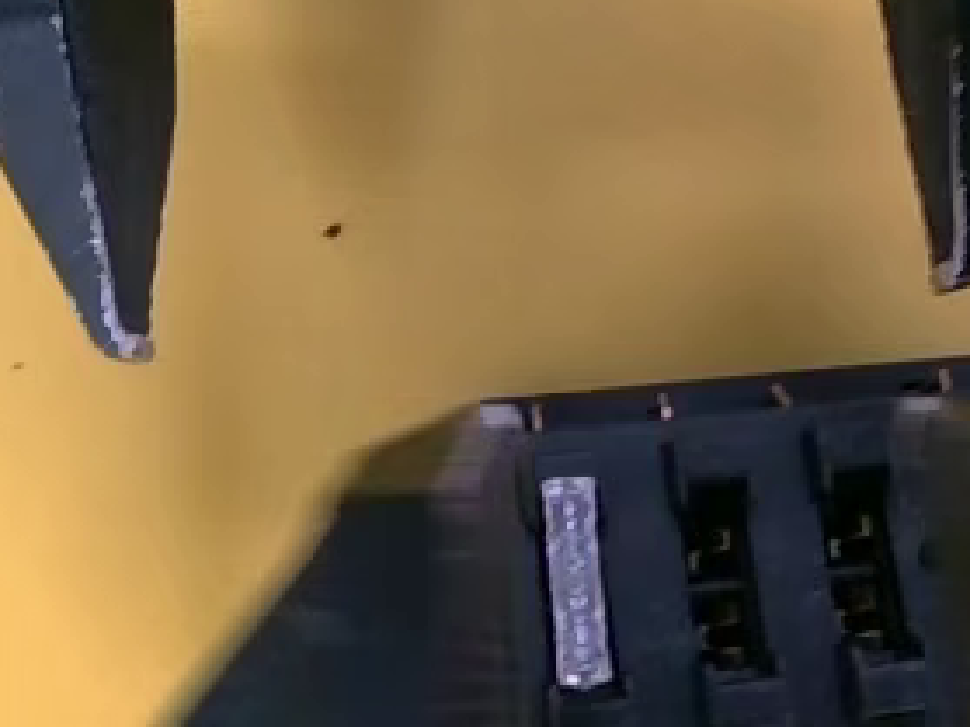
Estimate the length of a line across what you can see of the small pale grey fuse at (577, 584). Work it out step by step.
Actual span ≈ 2.0 cm
Edges: (568, 476), (586, 691)
Span in pixels = √((586 - 568)² + (691 - 476)²) = 216 px
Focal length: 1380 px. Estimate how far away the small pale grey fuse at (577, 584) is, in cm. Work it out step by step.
Depth = focal length × actual span / span in pixels = 1380 × 2.0 / 216 = 12.8 cm
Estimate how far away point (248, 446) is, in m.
0.159
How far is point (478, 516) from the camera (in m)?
0.079
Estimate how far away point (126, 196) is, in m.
0.122
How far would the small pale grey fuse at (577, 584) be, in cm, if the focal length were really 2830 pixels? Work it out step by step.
Depth = focal length × actual span / span in pixels = 2830 × 2.0 / 216 = 26.2 cm
